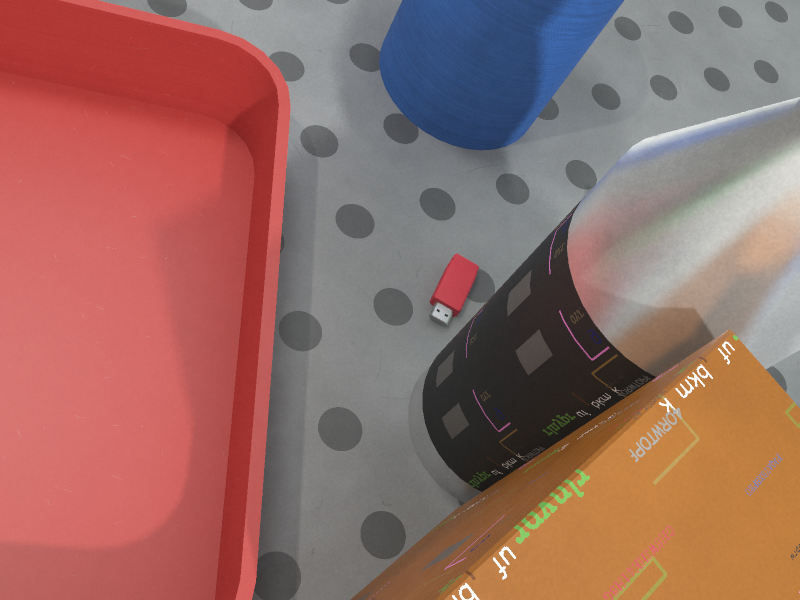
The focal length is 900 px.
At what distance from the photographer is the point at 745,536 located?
0.548ft

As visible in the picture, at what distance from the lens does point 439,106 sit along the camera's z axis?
1.247ft

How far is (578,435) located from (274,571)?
0.12m

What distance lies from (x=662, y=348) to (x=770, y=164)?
4.9cm

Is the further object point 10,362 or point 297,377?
point 297,377

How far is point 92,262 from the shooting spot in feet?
1.02

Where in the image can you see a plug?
(452, 289)

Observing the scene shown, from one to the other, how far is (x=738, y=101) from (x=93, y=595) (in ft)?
1.30

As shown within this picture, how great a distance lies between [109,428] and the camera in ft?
0.94

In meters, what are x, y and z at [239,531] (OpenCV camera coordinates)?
(-0.045, 0.065, 0.252)

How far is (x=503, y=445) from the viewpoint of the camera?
0.915ft

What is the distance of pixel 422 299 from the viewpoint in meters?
0.35

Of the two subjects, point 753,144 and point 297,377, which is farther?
point 297,377

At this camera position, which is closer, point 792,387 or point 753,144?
point 753,144

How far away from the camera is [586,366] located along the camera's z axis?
0.23 meters

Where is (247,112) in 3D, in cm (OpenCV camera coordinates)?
(-5.8, -7.2, 34.4)

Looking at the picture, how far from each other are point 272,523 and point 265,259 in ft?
0.28

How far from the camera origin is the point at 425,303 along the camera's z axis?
354 mm
